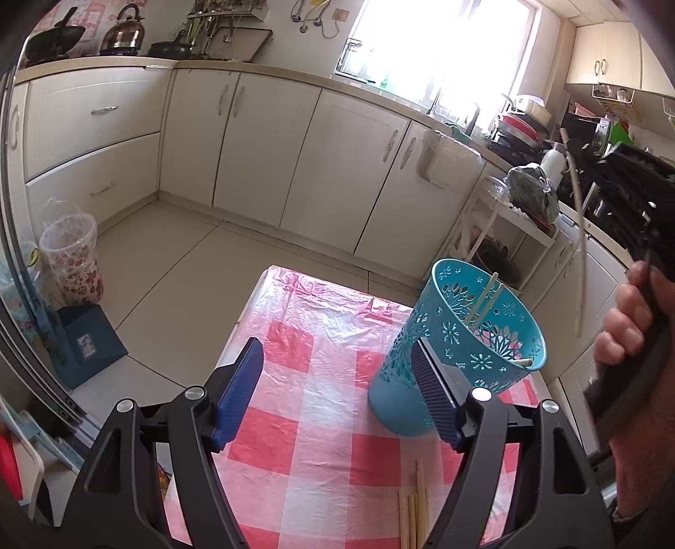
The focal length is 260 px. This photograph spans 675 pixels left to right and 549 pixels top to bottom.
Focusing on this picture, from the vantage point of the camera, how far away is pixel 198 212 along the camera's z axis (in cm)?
119.4

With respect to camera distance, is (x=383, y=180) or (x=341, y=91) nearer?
(x=341, y=91)

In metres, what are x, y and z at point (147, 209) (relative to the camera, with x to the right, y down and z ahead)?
(-0.982, -0.339, 1.067)

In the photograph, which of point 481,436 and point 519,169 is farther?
point 519,169

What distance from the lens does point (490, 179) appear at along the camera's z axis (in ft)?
2.75

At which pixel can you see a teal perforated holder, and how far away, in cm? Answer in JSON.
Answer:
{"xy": [459, 355], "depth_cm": 15.9}

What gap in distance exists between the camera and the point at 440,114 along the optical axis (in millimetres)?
1276

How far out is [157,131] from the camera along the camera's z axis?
899mm

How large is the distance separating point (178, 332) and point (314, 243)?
73.7 cm

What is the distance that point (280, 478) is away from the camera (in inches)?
6.45

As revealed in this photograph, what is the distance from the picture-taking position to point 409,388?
0.20m

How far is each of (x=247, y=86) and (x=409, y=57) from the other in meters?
1.01

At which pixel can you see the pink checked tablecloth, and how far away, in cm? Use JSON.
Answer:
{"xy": [320, 380], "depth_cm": 26.0}

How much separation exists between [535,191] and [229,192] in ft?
4.23

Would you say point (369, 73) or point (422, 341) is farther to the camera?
point (369, 73)

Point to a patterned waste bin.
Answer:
[74,258]

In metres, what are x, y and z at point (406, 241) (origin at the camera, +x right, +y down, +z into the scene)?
(0.321, -0.148, 1.148)

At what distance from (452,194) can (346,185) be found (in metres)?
0.46

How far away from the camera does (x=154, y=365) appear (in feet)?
1.84

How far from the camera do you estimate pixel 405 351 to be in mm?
207
